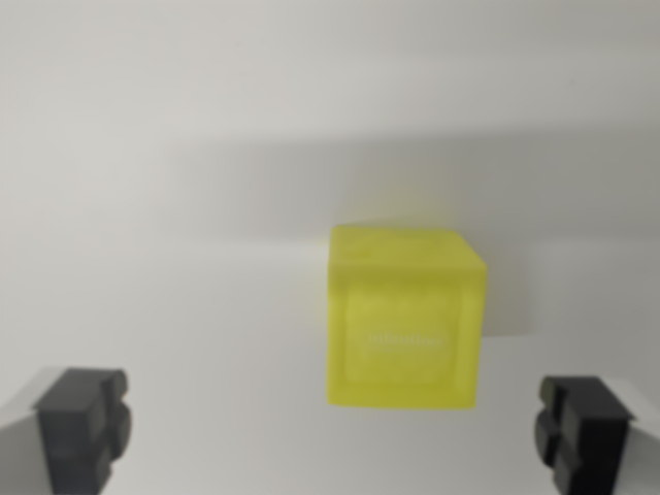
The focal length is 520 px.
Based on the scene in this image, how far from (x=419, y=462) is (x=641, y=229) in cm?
14.6

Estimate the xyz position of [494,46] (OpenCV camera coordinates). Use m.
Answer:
(0.060, -0.078, 0.202)

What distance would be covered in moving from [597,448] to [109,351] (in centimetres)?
21.1

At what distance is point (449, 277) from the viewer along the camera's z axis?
0.18 m

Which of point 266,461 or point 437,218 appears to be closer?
point 437,218

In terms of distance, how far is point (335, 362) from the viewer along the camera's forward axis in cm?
18.4

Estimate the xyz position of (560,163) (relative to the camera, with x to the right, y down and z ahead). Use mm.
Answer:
(91, -35, 214)

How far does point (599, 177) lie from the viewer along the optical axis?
215 millimetres

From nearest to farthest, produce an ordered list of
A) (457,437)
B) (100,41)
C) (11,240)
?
(100,41) → (11,240) → (457,437)

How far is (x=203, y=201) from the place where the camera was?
22.1 centimetres

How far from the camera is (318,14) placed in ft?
0.66

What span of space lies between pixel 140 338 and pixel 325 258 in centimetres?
9.2

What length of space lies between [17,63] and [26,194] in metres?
0.05

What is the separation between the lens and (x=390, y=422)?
24.9 cm

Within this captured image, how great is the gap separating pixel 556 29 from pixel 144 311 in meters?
0.21

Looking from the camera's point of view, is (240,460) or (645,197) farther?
(240,460)

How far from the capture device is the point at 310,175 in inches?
8.54

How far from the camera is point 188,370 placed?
0.24 m

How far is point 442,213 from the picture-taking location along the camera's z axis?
22.1 cm

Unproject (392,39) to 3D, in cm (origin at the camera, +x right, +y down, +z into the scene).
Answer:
(2.1, -8.0, 20.2)

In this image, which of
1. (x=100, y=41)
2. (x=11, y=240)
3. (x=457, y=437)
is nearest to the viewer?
(x=100, y=41)

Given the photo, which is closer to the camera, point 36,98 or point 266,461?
point 36,98

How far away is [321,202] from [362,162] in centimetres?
2.4
